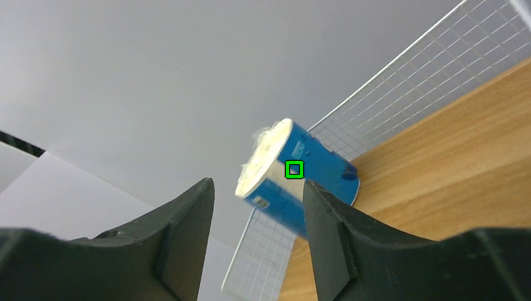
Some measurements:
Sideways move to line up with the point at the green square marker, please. Roughly 3.4 cm to the right.
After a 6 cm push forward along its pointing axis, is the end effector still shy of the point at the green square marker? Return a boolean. True
